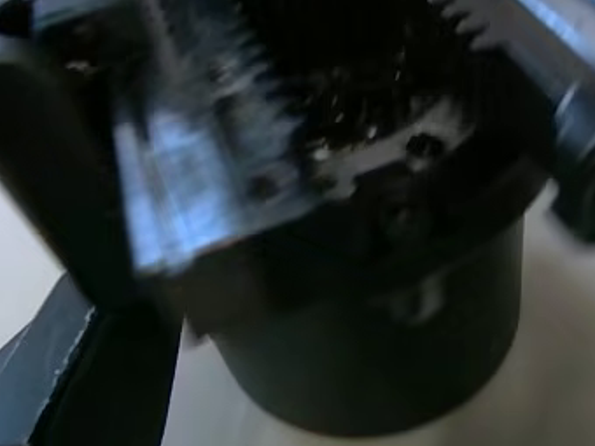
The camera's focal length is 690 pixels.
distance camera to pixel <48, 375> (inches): 2.6
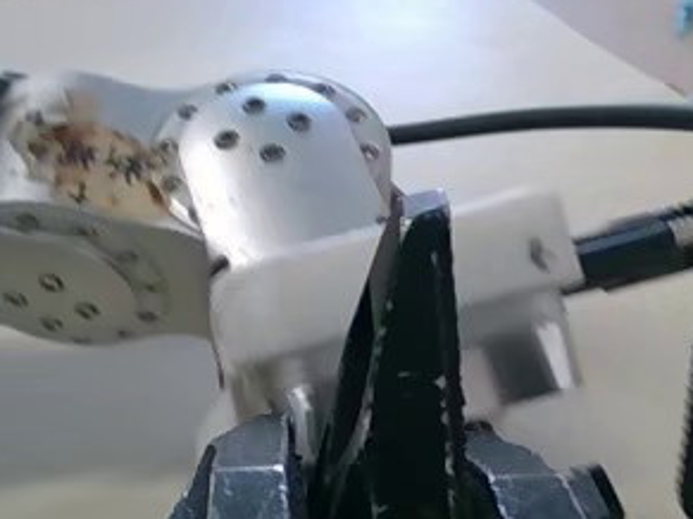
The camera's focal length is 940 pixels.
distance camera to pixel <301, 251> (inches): 5.4
